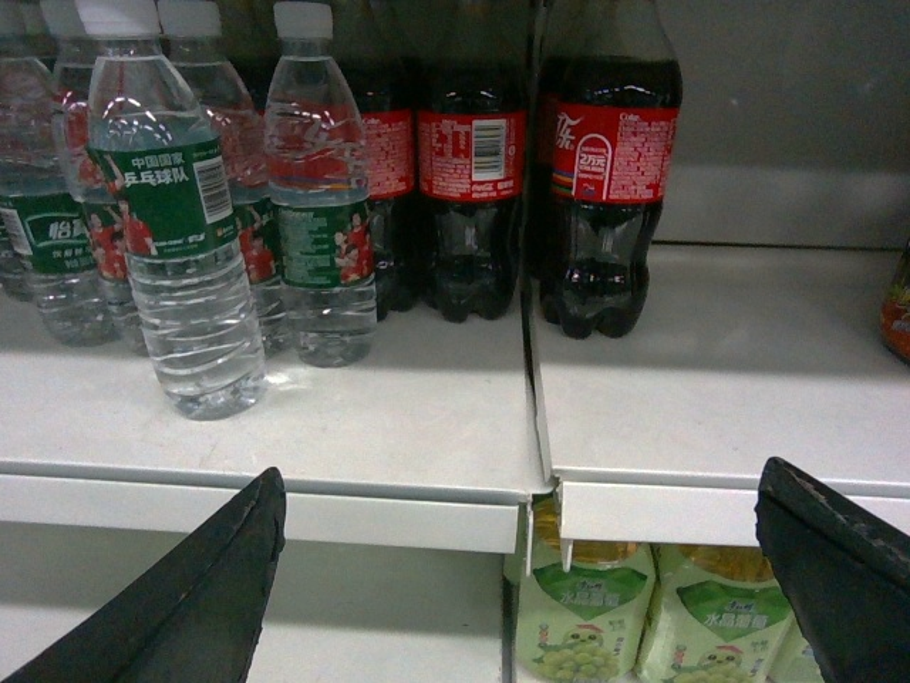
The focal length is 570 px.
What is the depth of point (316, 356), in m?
0.395
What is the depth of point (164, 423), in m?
0.345
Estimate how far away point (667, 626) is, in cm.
40.7
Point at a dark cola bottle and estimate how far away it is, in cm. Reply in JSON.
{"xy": [620, 91], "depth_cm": 34.5}
